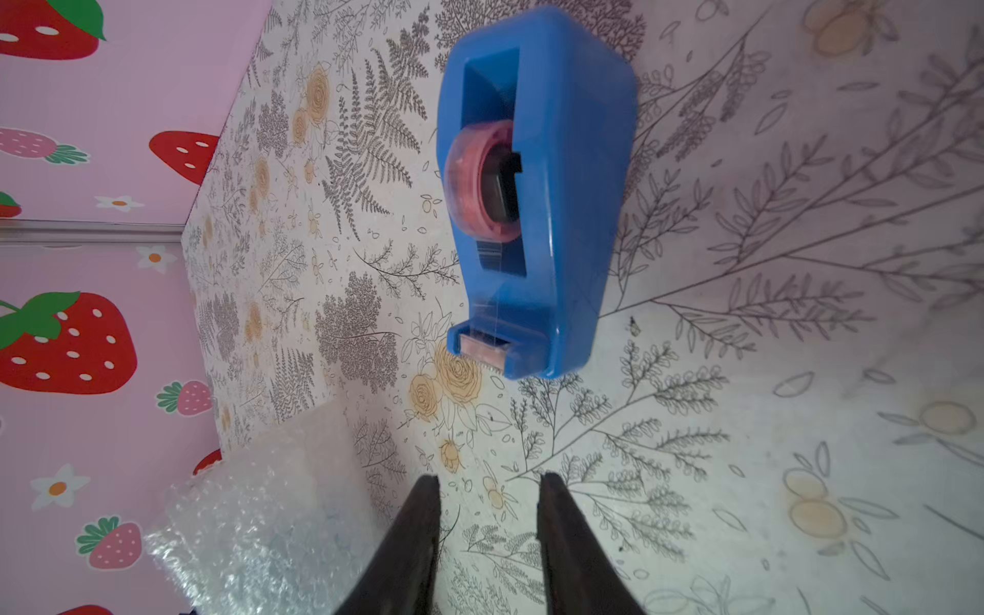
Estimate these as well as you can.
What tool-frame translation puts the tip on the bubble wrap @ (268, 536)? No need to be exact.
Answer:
left by 12 centimetres; down by 11 centimetres; forward by 6 centimetres
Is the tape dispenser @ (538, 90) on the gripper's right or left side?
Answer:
right
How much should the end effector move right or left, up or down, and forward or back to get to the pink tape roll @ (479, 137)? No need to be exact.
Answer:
left by 0 centimetres; up by 8 centimetres; forward by 6 centimetres
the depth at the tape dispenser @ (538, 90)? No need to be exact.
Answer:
10 centimetres
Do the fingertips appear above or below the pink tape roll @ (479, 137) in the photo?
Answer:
below
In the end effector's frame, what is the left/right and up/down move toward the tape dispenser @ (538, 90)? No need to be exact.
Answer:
right by 1 centimetre; up by 9 centimetres
